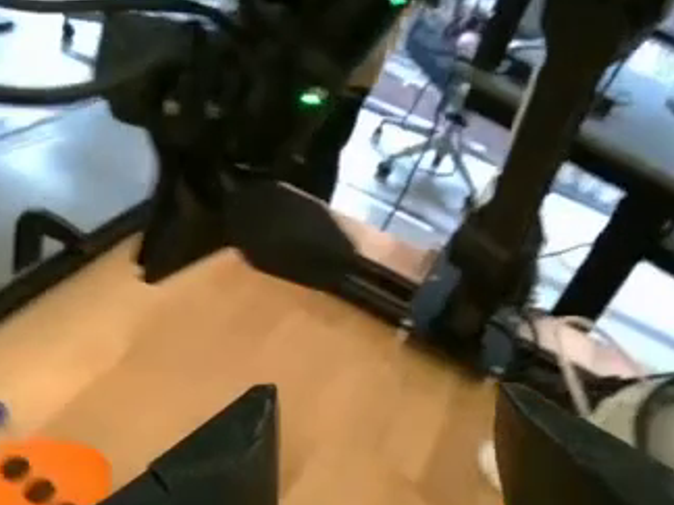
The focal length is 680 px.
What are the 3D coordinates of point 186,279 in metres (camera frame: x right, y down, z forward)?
(-0.160, 0.029, 0.709)

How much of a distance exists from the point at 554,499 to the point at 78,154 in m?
2.759

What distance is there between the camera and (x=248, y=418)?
0.090 m

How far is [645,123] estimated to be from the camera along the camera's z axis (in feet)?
3.925

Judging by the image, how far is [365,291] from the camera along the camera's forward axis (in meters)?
0.779

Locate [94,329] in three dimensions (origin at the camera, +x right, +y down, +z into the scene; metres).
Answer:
(-0.223, 0.071, 0.609)

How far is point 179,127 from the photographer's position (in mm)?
307

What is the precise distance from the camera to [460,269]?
707mm

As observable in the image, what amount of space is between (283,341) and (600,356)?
388mm

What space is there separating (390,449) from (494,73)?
2.385 feet

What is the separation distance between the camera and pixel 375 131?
3296 mm

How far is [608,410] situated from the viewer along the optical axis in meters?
0.603

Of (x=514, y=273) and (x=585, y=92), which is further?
(x=514, y=273)

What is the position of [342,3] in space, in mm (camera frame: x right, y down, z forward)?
(2, -98, 272)

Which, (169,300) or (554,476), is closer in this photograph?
(554,476)

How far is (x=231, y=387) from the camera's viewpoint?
607 millimetres

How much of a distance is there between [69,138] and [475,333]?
237.1 centimetres

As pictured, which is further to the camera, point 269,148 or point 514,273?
point 514,273

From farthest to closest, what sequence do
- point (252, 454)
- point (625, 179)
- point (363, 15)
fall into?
point (625, 179) → point (363, 15) → point (252, 454)

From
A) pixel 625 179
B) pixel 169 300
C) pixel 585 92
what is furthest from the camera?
pixel 625 179

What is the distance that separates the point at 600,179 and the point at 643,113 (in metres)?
0.266

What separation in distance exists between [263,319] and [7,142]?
2.224m

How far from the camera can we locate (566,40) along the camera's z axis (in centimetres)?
53.7
